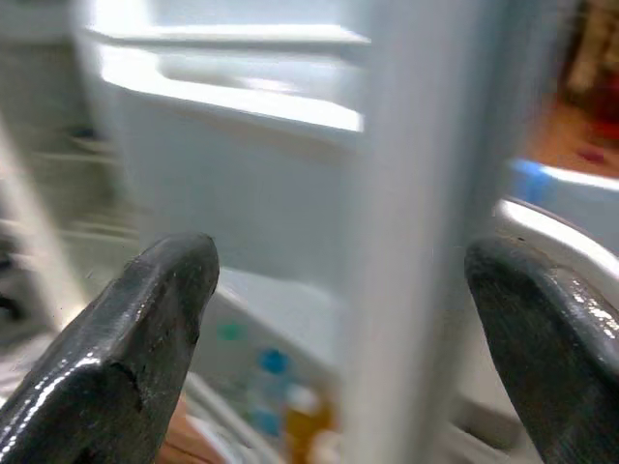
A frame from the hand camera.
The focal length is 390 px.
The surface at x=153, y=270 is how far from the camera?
71 millimetres
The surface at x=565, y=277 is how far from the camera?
70 millimetres
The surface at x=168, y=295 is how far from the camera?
70 millimetres
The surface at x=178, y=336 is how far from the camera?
76 millimetres
